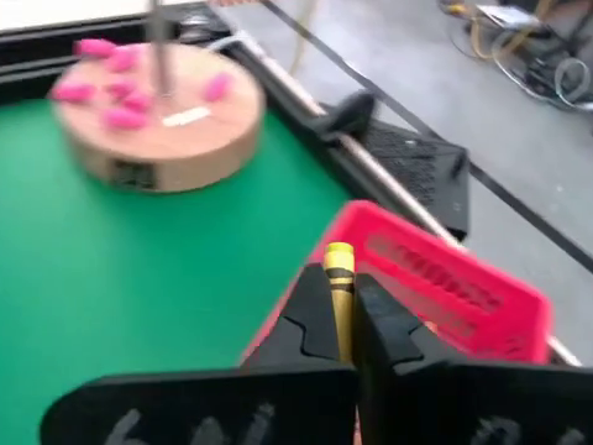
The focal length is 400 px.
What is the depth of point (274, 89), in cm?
34.5
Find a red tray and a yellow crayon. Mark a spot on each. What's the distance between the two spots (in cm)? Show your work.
Red tray: pixel (446, 291), depth ≈ 22.0 cm
Yellow crayon: pixel (337, 267), depth ≈ 10.3 cm
Offset across the image ≈ 7.5 cm
Depth offset = 22.0 - 10.3 = 11.7 cm
Straight-line distance = sqrt(offset across the image^2 + depth offset^2) = sqrt(7.5^2 + 11.7^2) = 13.9 cm
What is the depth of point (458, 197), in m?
0.719
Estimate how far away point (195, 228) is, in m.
0.271
